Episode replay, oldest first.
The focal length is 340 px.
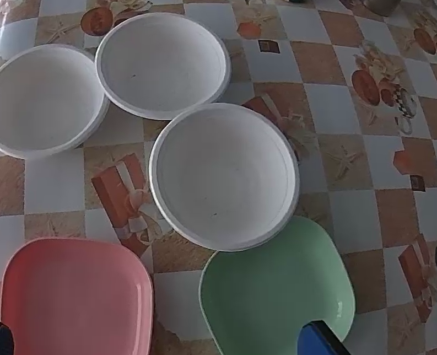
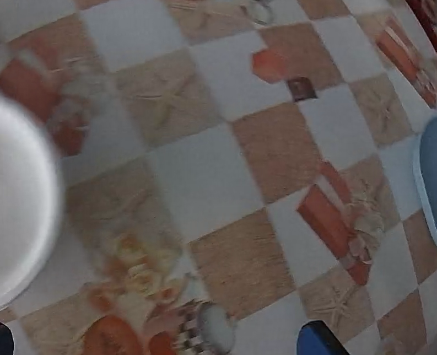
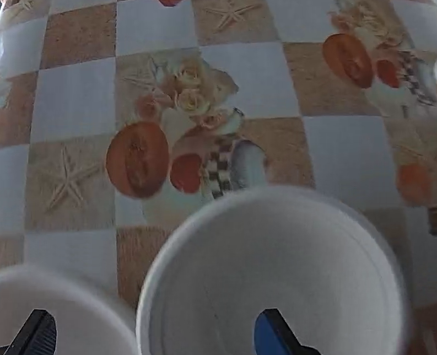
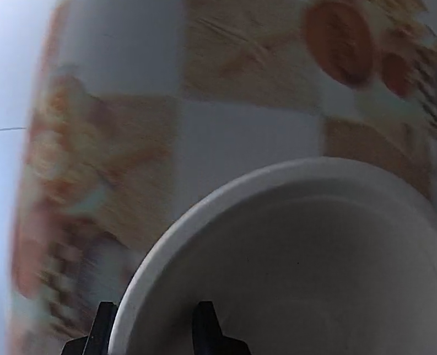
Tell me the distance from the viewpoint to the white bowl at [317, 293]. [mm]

Approximately 133 millimeters.

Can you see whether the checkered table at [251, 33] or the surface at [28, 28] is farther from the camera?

The surface at [28, 28] is deeper.

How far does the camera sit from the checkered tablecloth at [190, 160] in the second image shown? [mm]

Close to 255 millimeters.

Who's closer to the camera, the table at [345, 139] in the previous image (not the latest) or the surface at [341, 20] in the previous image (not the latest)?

I'd say the table at [345, 139] in the previous image (not the latest).

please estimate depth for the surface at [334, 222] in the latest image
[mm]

Its depth is about 120 millimeters.

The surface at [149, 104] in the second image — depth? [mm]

254 millimeters.

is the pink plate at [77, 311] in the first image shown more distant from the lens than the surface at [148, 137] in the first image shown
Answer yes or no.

No.

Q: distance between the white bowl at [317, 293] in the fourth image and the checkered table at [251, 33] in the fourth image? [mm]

approx 116 millimeters

